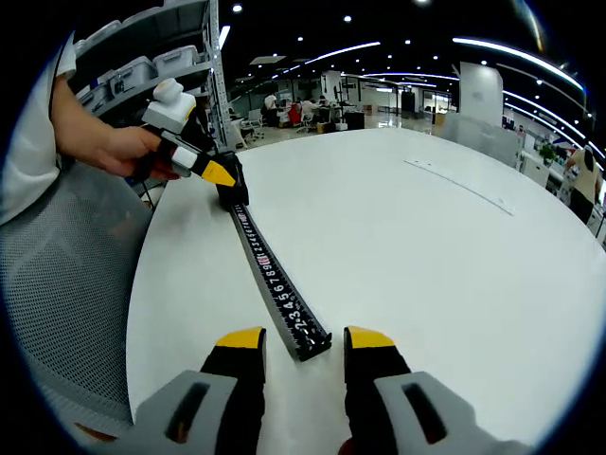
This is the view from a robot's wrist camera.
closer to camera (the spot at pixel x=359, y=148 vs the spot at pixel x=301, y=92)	the spot at pixel x=359, y=148
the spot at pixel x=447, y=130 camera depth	80.9 centimeters
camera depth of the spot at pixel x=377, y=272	18.0 centimeters
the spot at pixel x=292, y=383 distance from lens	10.8 centimeters
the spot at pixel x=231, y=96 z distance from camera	487.3 centimeters
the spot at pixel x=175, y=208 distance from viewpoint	34.2 centimeters
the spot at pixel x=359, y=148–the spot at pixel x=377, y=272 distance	46.5 centimeters
